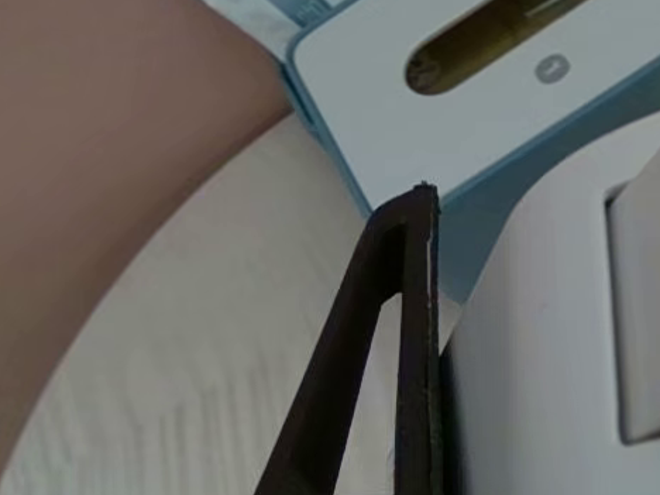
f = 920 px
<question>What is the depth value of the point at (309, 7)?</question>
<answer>Around 43.1 centimetres.</answer>
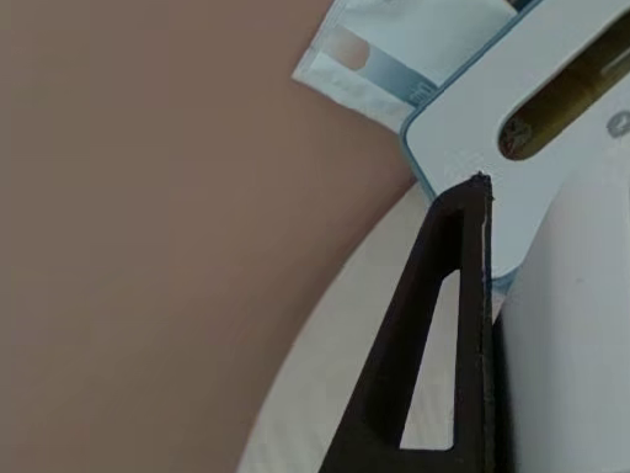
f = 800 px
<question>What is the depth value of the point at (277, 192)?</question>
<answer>Around 49.7 centimetres.</answer>
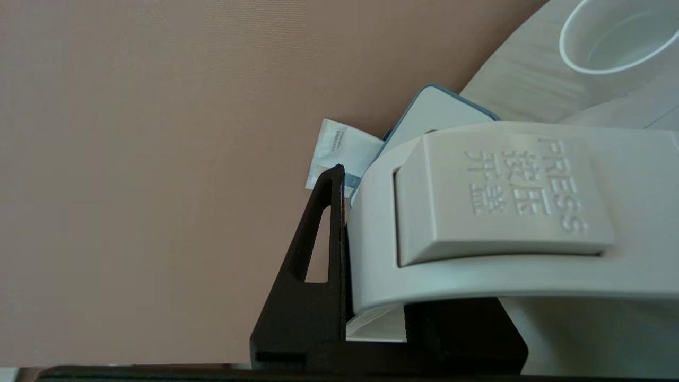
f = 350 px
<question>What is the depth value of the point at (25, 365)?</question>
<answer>Around 45.7 centimetres.</answer>
